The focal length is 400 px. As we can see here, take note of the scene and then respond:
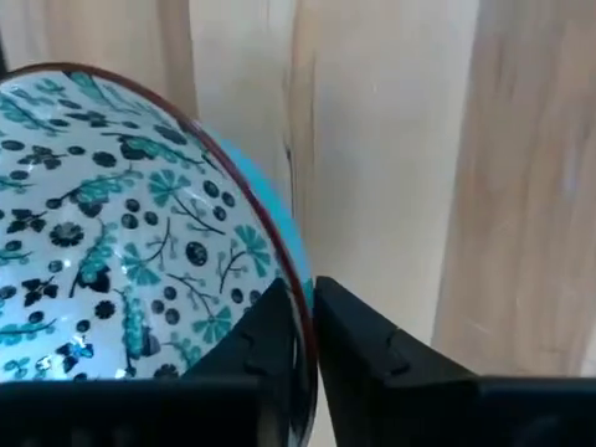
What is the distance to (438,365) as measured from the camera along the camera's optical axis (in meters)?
0.063

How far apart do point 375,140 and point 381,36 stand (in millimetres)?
29

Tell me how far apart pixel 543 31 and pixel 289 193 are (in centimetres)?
8.0

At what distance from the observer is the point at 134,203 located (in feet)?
0.448

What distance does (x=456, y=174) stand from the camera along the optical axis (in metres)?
0.121

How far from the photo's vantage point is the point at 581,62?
104 millimetres

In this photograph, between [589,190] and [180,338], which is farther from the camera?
[180,338]

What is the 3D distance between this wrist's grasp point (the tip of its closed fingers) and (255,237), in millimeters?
27

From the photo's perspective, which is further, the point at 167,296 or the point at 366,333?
the point at 167,296

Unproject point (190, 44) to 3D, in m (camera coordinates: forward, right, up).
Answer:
(0.130, -0.035, 0.059)

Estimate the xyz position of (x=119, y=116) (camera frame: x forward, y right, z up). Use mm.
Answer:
(110, -50, 30)

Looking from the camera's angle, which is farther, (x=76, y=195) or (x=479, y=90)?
(x=76, y=195)

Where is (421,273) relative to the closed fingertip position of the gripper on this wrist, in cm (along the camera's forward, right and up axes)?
(2.6, 3.8, 0.3)

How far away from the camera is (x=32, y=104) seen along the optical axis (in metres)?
0.103

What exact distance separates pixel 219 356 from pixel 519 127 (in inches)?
3.89

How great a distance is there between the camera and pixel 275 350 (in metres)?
0.065

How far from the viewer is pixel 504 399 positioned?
37 mm

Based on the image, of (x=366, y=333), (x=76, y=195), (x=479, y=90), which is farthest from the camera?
(x=76, y=195)

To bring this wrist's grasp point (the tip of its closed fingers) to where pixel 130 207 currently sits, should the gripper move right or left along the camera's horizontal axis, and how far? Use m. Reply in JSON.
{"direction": "left", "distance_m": 0.060}

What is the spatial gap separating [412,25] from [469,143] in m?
0.036

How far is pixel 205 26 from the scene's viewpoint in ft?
0.416

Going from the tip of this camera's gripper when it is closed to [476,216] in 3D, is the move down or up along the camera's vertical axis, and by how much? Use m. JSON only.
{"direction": "up", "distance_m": 0.021}

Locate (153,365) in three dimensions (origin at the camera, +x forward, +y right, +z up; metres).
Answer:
(0.143, -0.053, -0.052)

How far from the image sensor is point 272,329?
7.3 centimetres

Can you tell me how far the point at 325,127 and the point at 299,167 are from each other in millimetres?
16

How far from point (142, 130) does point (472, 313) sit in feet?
0.389

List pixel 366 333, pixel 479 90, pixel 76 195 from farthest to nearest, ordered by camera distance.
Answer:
pixel 76 195
pixel 479 90
pixel 366 333
